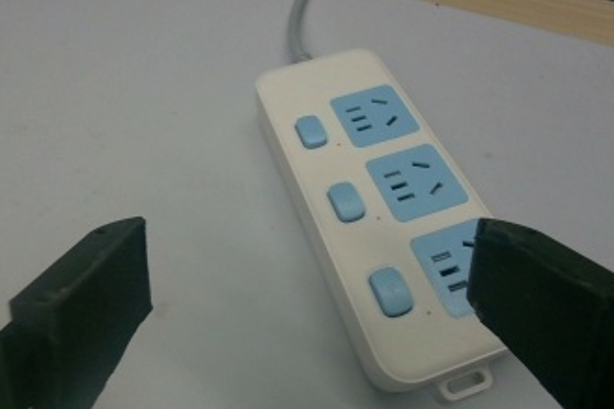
[request] open gripper how much for the power strip at (389, 204)?
A: 4.0 inches B: 7.9 inches C: 5.6 inches D: 2.8 inches
[reply] D: 2.8 inches
[request] length the power strip at (389, 204) please
A: 4.4 inches B: 6.9 inches
[reply] B: 6.9 inches
[request] From this vantage point, how far off is the power strip at (389, 204)?
A: 16.1 inches B: 6.8 inches C: 4.4 inches D: 10.5 inches
[reply] B: 6.8 inches
